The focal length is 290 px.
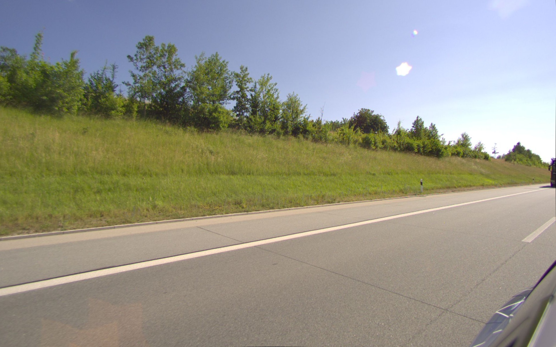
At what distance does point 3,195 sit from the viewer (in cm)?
840

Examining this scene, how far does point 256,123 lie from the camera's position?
2353 cm

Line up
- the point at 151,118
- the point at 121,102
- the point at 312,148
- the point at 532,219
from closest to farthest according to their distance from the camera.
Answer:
the point at 532,219, the point at 121,102, the point at 151,118, the point at 312,148

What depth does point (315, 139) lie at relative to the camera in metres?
28.4

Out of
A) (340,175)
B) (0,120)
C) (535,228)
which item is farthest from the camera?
(340,175)

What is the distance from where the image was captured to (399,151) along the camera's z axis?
36.9 metres

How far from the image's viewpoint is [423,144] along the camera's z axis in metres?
40.5

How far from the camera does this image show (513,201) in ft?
50.5

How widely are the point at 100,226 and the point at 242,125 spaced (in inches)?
650

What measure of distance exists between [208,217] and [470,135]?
69791 mm

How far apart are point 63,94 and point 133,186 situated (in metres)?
8.81

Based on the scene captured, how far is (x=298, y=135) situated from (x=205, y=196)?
17.1 m

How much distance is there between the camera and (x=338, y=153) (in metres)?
25.1

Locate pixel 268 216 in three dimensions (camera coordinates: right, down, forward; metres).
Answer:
(-0.20, 1.55, 10.00)

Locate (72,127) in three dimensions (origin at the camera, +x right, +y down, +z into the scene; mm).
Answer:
(-10035, -2066, 14296)

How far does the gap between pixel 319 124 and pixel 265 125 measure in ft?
31.4

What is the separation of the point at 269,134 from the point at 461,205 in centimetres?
1460

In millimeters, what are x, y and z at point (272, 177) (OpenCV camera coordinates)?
(-133, 386, 16356)

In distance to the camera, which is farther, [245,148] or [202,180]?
[245,148]

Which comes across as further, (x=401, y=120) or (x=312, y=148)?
(x=401, y=120)

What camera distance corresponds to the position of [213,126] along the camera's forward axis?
2066 centimetres

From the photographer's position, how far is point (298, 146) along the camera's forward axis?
77.7ft

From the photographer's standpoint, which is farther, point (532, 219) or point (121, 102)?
point (121, 102)
